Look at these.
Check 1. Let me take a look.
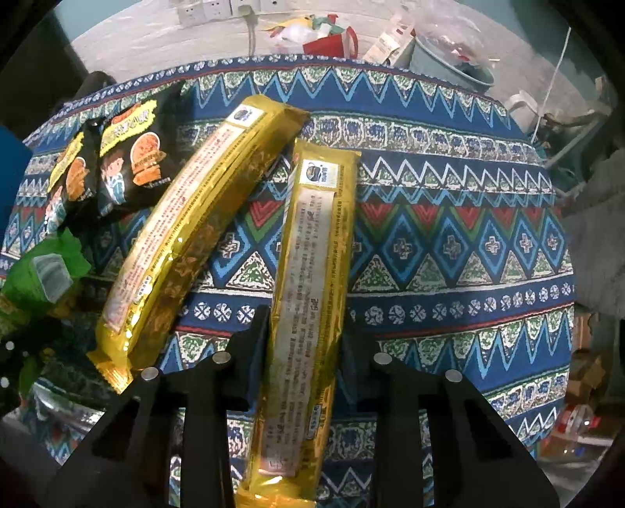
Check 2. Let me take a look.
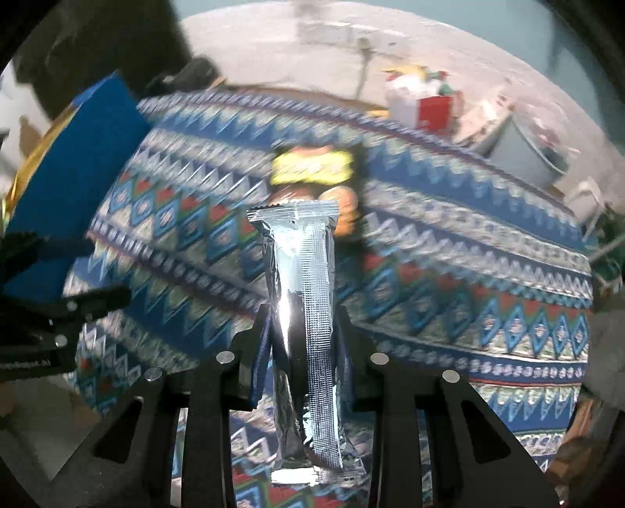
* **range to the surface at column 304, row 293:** 10.8 cm.
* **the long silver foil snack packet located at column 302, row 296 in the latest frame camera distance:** 10.7 cm.
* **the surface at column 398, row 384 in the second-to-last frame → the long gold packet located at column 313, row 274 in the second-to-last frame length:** 5.9 cm.
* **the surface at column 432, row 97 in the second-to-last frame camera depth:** 15.4 cm.
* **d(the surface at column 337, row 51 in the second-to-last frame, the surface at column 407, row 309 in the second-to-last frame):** 57.6 cm.
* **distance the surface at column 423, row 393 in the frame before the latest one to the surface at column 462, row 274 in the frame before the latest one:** 10.3 cm.
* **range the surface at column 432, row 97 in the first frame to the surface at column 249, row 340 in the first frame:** 22.5 cm.
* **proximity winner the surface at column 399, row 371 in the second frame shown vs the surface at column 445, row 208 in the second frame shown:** The surface at column 399, row 371 in the second frame shown.
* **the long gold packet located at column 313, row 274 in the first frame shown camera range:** 10.5 cm.
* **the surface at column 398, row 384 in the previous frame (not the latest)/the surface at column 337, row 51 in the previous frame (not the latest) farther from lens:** The surface at column 337, row 51 in the previous frame (not the latest).
